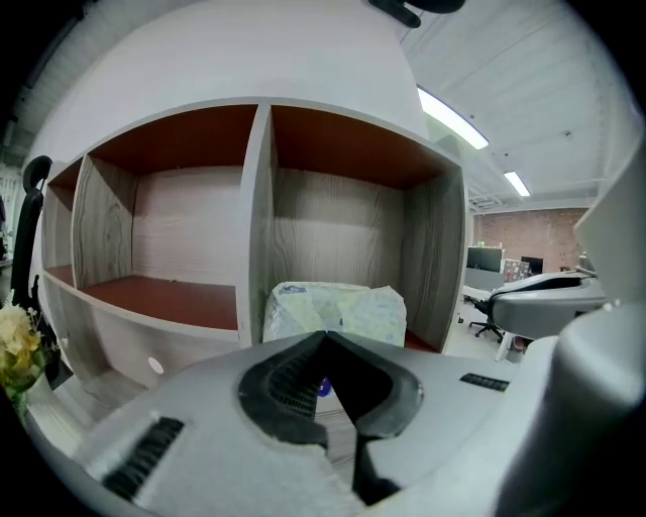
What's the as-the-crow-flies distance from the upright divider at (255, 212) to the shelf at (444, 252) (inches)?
9.5 inches
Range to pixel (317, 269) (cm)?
25.3 centimetres
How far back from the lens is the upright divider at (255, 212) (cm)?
11.7 centimetres
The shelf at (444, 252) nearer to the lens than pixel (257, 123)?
no
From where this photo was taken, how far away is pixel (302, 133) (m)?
0.141 metres
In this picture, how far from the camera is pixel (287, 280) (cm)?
24.4 centimetres
